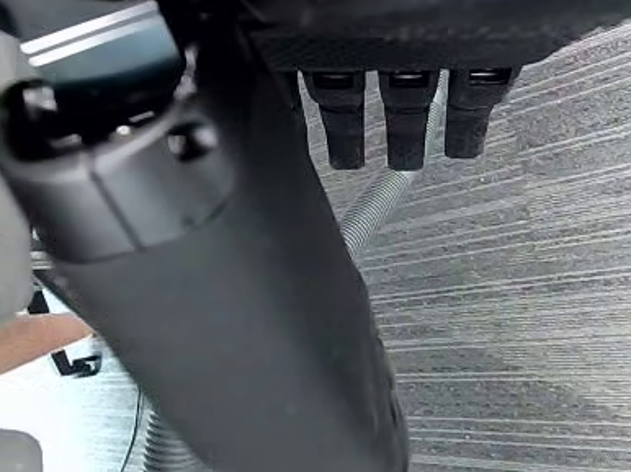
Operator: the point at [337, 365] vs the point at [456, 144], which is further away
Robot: I'd go with the point at [456, 144].
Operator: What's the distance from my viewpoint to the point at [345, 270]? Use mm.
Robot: It's about 69 millimetres away.
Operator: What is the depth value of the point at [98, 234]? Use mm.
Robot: The camera is 50 millimetres from the point at [98, 234].
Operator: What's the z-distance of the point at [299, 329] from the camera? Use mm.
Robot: Looks like 61 millimetres.
